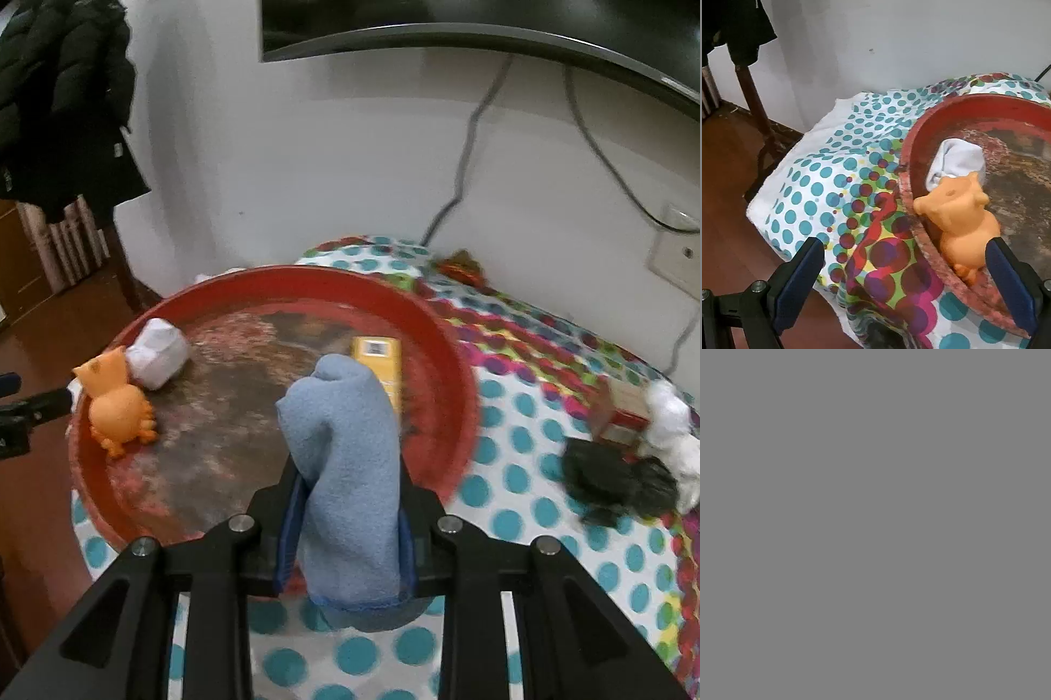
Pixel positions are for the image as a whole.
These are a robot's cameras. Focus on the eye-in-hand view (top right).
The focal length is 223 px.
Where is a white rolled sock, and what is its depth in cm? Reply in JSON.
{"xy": [958, 159], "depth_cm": 19.3}
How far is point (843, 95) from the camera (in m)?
0.743
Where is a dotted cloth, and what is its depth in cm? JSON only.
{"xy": [841, 186], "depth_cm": 36.2}
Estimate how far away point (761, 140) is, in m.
1.229
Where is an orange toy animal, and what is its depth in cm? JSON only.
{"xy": [960, 219], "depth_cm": 13.8}
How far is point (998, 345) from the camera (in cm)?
12.7
